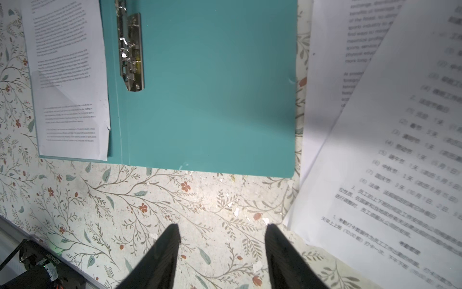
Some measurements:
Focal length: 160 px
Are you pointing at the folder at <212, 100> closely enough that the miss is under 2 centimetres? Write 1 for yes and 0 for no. 0
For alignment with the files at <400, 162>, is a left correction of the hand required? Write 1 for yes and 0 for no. 0
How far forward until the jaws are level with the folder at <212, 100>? 13.7 centimetres
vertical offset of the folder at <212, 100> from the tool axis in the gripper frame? 4.0 centimetres up
